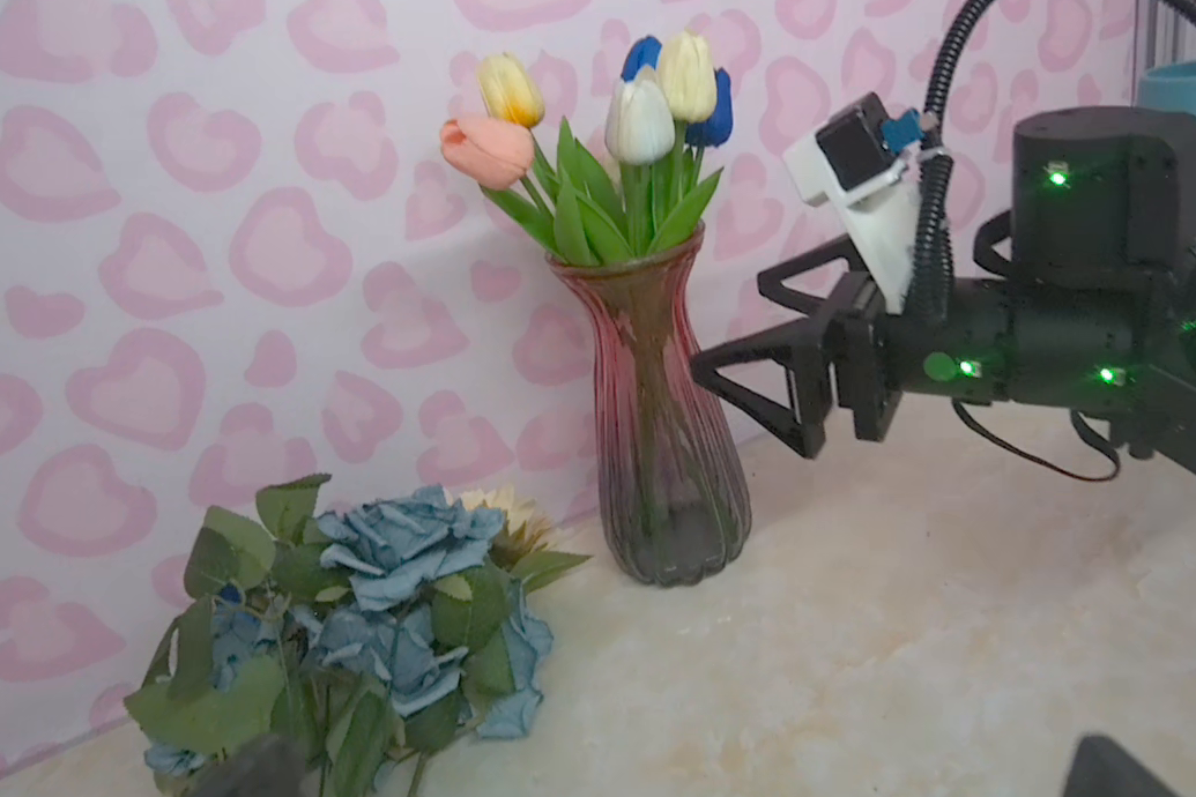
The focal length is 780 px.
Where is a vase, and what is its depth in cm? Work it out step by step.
Location: (668, 468)
Endpoints: (629, 262), (692, 582)
Span in the image = √((692 − 629)² + (582 − 262)²) = 326 px
Physical span ≈ 20.7 cm
Depth = focal length × physical span / span in the image = 780 × 20.7 / 326 = 49.5 cm
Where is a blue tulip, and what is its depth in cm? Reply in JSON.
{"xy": [706, 131], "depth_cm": 46.3}
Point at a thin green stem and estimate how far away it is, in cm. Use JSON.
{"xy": [421, 757], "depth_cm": 42.0}
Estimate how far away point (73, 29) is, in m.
0.433
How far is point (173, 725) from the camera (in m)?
0.378
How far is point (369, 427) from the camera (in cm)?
55.5
